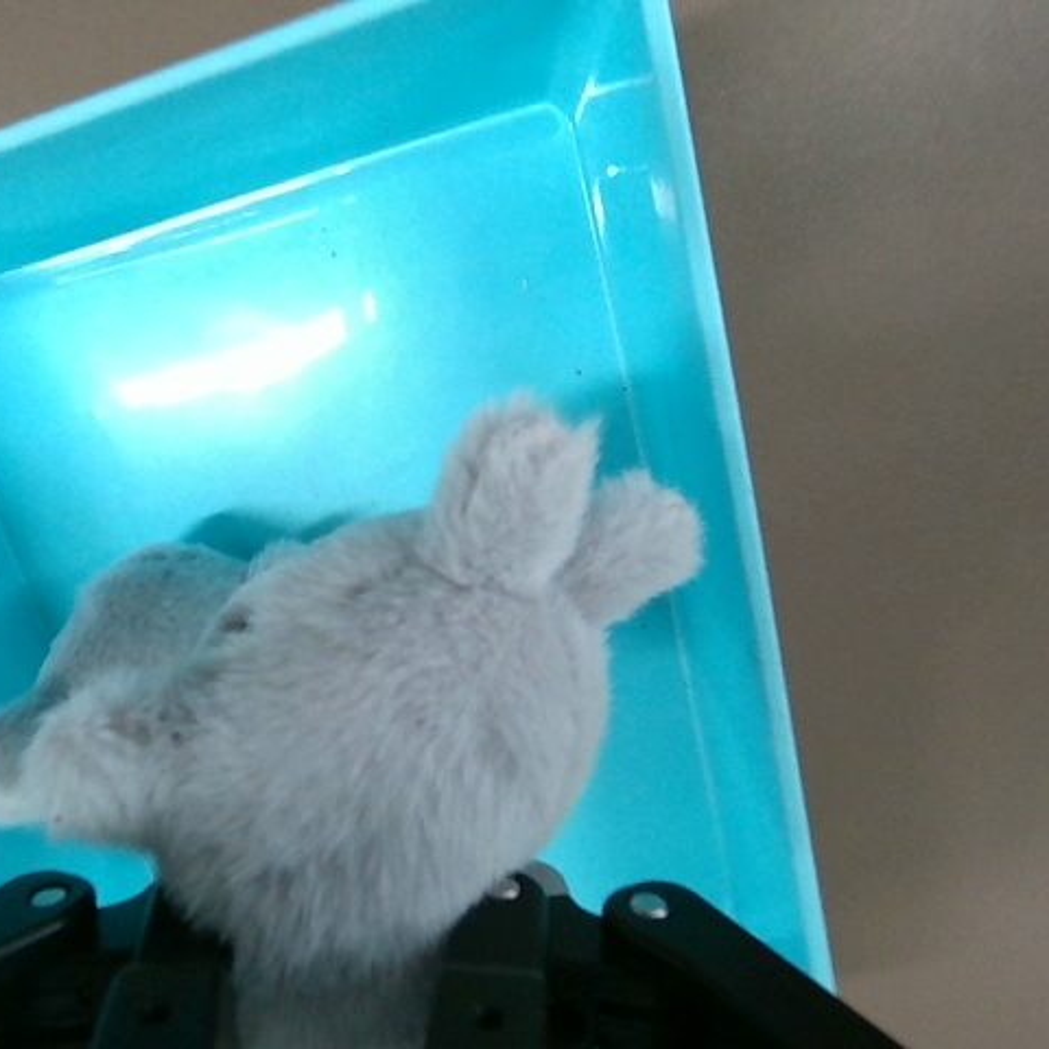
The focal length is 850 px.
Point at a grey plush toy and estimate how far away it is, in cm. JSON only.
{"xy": [348, 724], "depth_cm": 10.8}
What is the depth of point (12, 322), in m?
0.27
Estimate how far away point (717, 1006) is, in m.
0.09
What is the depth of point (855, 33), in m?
0.23
